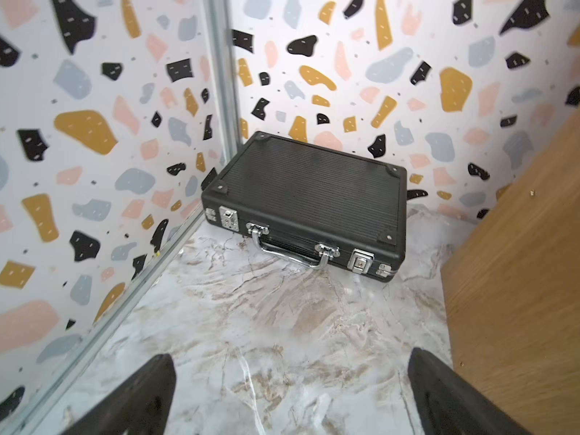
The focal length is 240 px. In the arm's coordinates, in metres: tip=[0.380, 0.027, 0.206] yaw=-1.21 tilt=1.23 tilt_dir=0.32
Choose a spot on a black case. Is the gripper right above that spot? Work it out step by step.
Black case: at (326, 197)
Going straight down, the gripper lands at: (270, 430)
Gap right in the picture ~ 0.068 m
Gap up in the picture ~ 0.257 m
Picture right, in the arm's axes = (cos(yaw), sin(yaw)) = (cos(-1.21), sin(-1.21)) = (0.353, -0.936)
Picture up, in the arm's axes = (-sin(yaw), cos(yaw)) = (0.936, 0.353)
Move = gap right * picture right + gap up * picture up = 0.068 * (0.353, -0.936) + 0.257 * (0.936, 0.353) = (0.265, 0.027) m
New position = tip + move = (0.380, 0.027) + (0.265, 0.027) = (0.645, 0.054) m
Length of the move = sqrt(0.265**2 + 0.027**2) = 0.266 m
Lined up (within 0.02 m)? 0.266 >= 0.02, so no
